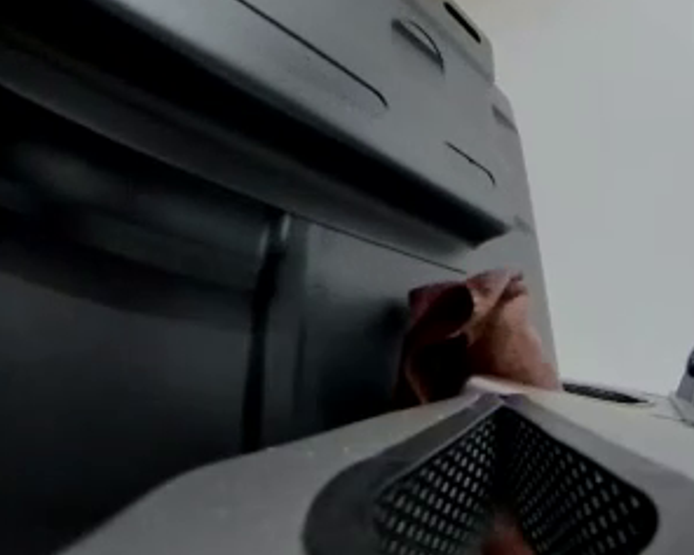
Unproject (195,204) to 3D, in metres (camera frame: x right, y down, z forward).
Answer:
(-0.060, -0.027, 0.142)

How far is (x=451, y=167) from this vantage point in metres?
0.102

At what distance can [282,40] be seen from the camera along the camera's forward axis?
7.6 centimetres

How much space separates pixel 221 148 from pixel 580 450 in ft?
0.354

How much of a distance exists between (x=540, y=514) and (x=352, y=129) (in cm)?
11.6

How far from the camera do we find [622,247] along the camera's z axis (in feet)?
1.340

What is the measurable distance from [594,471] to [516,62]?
0.859 meters

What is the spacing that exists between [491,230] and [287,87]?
7.9 centimetres

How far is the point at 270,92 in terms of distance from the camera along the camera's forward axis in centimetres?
7.3

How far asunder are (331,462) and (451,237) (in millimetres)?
78

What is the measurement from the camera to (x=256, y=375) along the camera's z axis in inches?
5.51

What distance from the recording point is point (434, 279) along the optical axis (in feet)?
0.681

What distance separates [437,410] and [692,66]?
664mm

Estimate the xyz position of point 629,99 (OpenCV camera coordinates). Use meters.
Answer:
(0.456, -0.300, 0.412)

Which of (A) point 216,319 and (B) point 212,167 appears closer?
(B) point 212,167

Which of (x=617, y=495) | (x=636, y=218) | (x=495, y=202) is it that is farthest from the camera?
(x=636, y=218)

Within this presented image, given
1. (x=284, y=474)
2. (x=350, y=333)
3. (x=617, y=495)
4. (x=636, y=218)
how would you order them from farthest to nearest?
(x=636, y=218), (x=350, y=333), (x=284, y=474), (x=617, y=495)

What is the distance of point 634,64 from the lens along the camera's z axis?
1.334 ft

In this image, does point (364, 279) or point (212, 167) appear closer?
point (212, 167)

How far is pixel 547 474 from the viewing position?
0.079 metres

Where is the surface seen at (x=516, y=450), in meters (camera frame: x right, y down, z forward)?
(0.047, 0.054, 0.094)

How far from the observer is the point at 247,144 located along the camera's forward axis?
0.270 ft

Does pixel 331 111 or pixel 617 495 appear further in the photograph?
pixel 331 111
